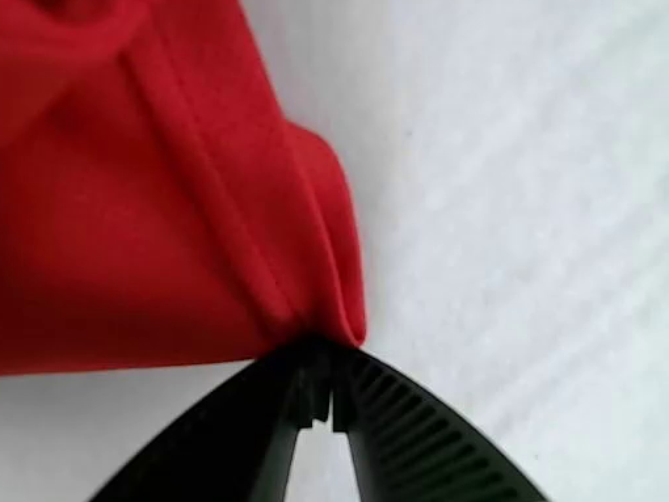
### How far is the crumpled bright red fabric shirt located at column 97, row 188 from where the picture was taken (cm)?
Estimated at 12.2 cm.

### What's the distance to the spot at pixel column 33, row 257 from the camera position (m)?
Approximately 0.122 m.

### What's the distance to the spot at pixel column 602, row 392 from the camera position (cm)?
Approximately 20.1 cm.

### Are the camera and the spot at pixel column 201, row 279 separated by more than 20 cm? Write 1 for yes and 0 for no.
0

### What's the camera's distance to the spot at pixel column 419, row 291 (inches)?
Estimated at 6.8 in.

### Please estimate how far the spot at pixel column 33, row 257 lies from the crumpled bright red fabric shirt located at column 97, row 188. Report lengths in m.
~0.019 m

